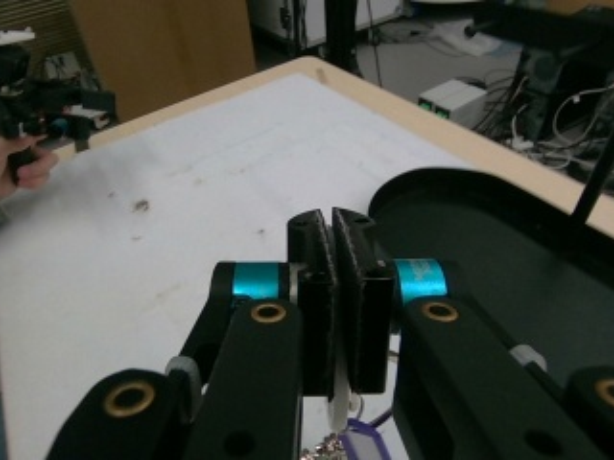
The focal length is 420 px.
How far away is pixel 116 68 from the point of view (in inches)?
68.14

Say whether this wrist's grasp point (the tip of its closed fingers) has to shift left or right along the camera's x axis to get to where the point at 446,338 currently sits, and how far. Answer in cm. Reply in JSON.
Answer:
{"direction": "right", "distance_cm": 1.8}

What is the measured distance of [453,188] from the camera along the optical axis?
0.443 m

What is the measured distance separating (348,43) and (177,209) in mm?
1182

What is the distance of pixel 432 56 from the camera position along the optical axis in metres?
2.215

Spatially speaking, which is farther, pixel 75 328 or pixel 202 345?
pixel 75 328

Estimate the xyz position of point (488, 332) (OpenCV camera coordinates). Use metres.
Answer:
(0.027, 0.016, 0.065)

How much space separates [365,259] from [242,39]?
210.4 centimetres

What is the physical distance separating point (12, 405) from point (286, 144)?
39.7 cm

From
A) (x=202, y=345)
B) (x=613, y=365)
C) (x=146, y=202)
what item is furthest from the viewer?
(x=146, y=202)

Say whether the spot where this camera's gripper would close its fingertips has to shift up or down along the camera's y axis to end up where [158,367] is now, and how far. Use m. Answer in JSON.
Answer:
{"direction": "down", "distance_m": 0.104}

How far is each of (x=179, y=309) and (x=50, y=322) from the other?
0.121 meters

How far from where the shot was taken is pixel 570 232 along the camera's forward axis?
1.220 ft

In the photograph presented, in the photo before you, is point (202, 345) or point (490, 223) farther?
point (490, 223)

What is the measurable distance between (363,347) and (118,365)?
311 millimetres

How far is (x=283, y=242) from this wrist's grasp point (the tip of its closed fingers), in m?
0.307

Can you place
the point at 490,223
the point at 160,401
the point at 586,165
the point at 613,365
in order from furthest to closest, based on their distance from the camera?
the point at 586,165 → the point at 490,223 → the point at 613,365 → the point at 160,401

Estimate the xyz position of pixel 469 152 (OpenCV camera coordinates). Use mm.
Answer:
(189, -91, 498)

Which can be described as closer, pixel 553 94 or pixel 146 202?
pixel 146 202

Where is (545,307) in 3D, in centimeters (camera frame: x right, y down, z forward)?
(19.0, 6.2, 34.3)

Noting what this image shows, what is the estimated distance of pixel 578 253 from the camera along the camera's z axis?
376 mm

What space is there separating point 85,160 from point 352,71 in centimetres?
115.9

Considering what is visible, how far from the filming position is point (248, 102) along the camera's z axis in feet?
2.114

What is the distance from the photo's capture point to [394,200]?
44.3cm

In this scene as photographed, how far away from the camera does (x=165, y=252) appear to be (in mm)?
421

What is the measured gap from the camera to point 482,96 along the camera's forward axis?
5.173 ft

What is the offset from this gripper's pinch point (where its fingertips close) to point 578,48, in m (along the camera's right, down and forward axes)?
(0.170, -0.122, 0.161)
